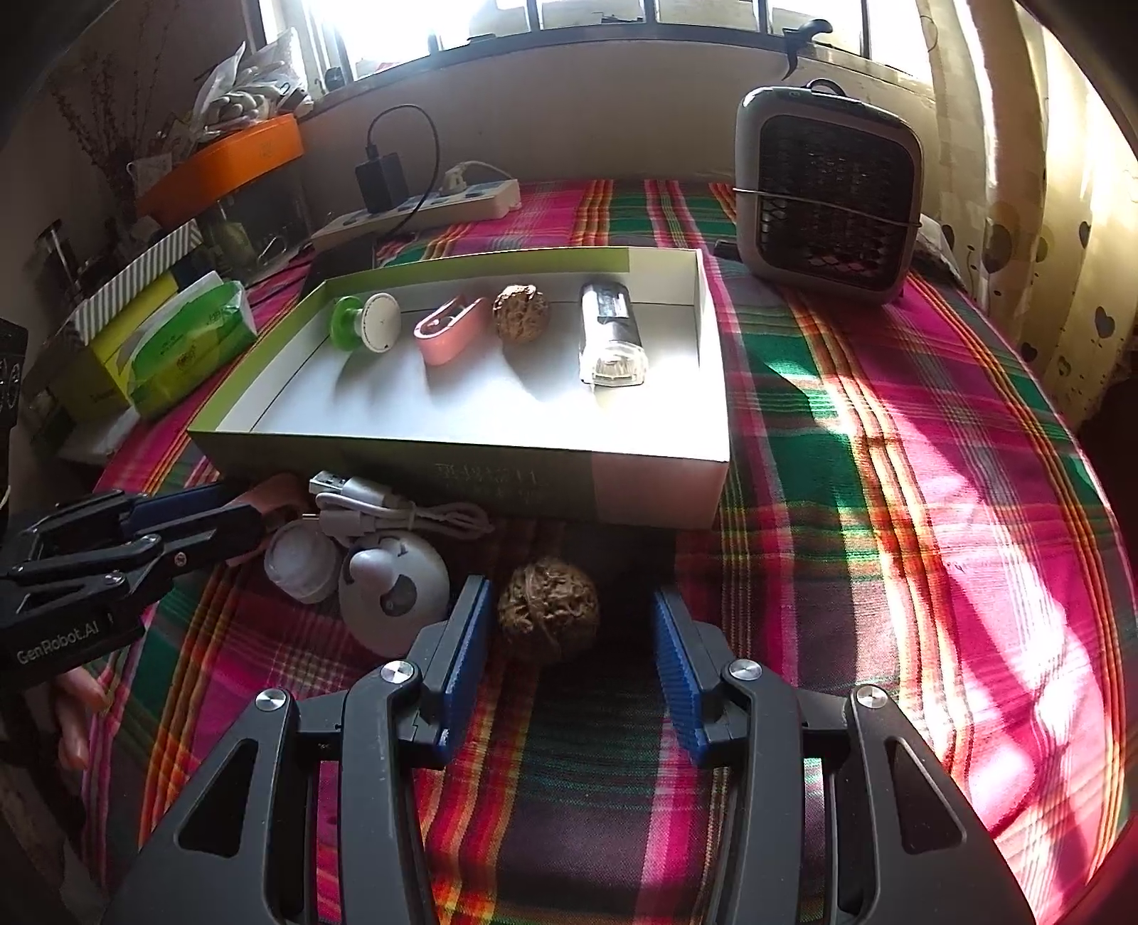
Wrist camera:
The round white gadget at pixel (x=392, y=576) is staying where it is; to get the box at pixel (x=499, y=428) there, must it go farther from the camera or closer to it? closer
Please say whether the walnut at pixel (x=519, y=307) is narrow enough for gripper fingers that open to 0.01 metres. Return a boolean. false
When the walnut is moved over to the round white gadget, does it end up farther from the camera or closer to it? closer
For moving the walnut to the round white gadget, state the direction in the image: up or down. down
